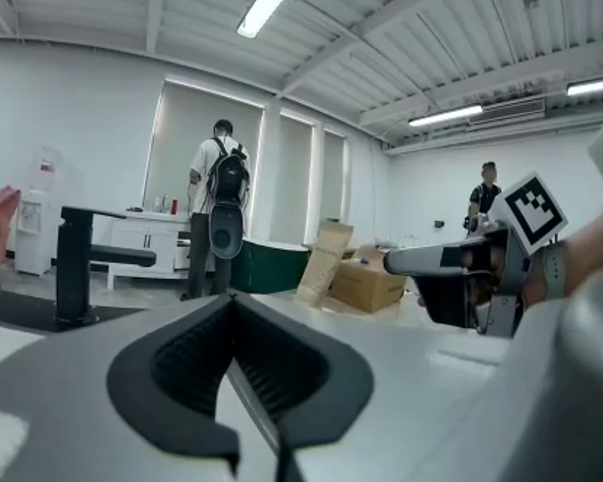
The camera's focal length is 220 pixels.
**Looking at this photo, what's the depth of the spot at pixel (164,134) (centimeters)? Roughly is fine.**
Around 219 cm

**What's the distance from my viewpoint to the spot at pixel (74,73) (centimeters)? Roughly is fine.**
Around 117 cm

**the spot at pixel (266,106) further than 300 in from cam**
No

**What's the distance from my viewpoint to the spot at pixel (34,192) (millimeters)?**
Around 1059 mm

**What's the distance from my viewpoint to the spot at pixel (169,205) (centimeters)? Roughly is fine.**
Around 240 cm

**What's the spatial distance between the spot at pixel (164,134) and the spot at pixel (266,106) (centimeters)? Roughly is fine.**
Around 170 cm

